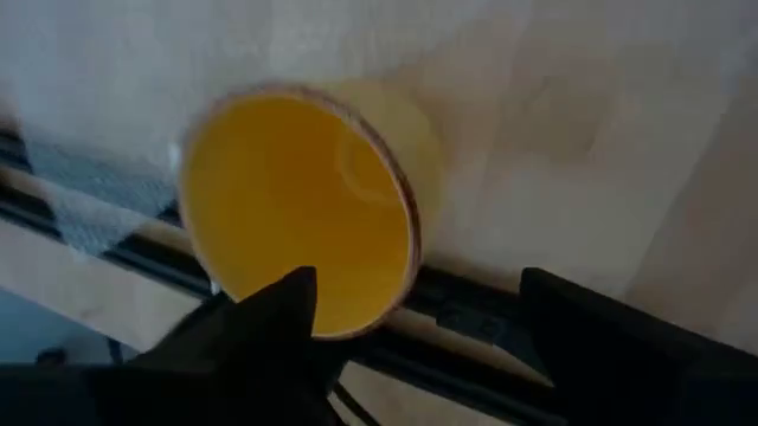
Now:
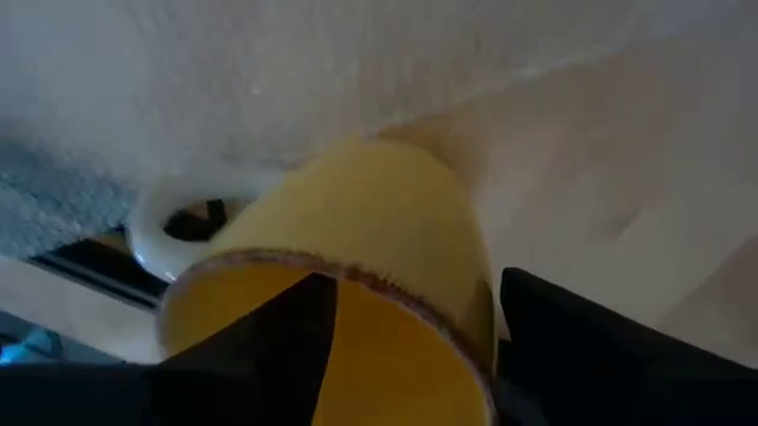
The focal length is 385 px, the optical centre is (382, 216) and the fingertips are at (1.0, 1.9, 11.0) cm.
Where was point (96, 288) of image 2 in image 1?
[153, 277]
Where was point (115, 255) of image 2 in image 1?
[177, 253]
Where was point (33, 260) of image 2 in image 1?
[107, 256]
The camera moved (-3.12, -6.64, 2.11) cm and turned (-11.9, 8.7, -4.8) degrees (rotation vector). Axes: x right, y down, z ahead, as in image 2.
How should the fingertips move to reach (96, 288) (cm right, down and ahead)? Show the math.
In image 1: (153, 277)
Lens distortion: small
Corrected for the turn = (153, 277) rotated by (11.9, -8.7, 4.8) degrees = (66, 175)
Disparity in y = 175 − 288 = -113 px
Pixels from centre = 175 − 216 = -41 px
Depth = (focal length × move down − pixels from centre × move ahead) / disparity = (385 × (-6.64) − (-41) × 2.11) / (-113) = (-2556.4 − (-86.51)) / (-113) = -2469.89 / (-113) = 21.9 cm
Right of the camera ≈ -16.5 cm
Down from the camera ≈ 4.1 cm
From the fingertips = (right, down, depth) − fingertips = (-16.5, 4.1, 21.9) − (1.0, 1.9, 11.0) = (-17.5, 2.2, 10.9) cm
Between the fingers? no
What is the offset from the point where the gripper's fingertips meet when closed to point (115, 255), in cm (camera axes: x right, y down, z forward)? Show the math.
In image 1: (177, 253)
Lens distortion: small
Corrected for the turn = (177, 253) rotated by (11.9, -8.7, 4.8) degrees = (94, 150)
Disparity in y = 150 − 255 = -105 px
Pixels from centre = 150 − 216 = -66 px
Depth = (focal length × move down − pixels from centre × move ahead) / disparity = (385 × (-6.64) − (-66) × 2.11) / (-105) = (-2556.4 − (-139.26)) / (-105) = -2417.14 / (-105) = 23.0 cm
Right of the camera ≈ -16.2 cm
Down from the camera ≈ 2.3 cm
From the fingertips = (right, down, depth) − fingertips = (-16.2, 2.3, 23.0) − (1.0, 1.9, 11.0) = (-17.2, 0.4, 12.0) cm
Between the fingers? no
